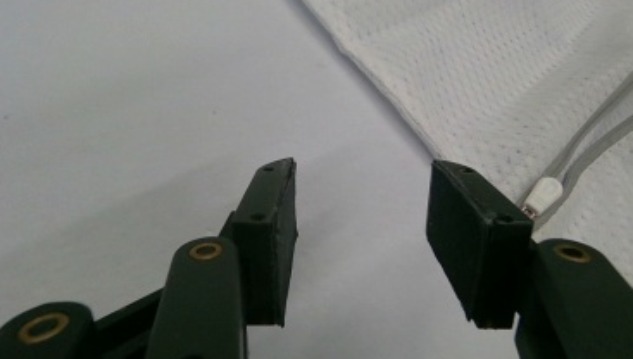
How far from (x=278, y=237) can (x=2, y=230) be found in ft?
0.324

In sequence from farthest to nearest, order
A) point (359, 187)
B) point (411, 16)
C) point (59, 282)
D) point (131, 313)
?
point (411, 16)
point (359, 187)
point (59, 282)
point (131, 313)

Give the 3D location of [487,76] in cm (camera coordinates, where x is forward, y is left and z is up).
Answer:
(20.0, -9.3, 5.6)

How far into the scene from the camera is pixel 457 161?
170 mm

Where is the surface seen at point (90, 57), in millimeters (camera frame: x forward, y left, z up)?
(151, 91, 49)

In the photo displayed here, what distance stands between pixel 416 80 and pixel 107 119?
13.8 centimetres

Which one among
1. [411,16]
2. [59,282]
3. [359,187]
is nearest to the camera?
[59,282]

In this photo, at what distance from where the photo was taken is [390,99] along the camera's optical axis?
0.176 meters

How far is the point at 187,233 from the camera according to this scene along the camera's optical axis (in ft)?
0.429

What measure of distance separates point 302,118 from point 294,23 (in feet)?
0.183

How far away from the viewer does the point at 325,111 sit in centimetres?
16.8

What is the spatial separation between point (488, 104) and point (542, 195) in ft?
0.178

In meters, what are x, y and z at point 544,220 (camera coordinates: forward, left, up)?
(0.169, -0.105, -0.019)

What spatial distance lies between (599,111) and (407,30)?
0.385 ft

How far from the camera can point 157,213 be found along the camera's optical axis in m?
0.131

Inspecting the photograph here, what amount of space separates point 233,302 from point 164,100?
0.381 feet

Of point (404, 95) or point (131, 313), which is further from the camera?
point (404, 95)

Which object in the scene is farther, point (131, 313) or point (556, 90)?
point (556, 90)

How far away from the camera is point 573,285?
6.1 centimetres

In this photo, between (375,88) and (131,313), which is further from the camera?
(375,88)

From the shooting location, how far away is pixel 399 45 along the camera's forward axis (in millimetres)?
192

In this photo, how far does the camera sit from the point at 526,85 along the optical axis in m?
0.206

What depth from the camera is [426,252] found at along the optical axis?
0.149 metres
